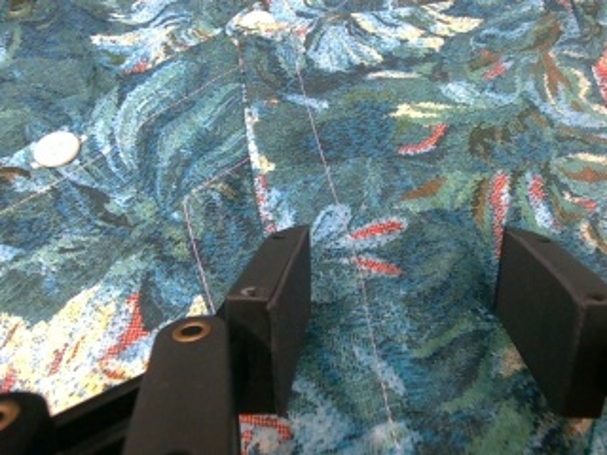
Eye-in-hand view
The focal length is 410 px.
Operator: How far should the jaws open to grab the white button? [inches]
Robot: It measures about 0.5 inches.
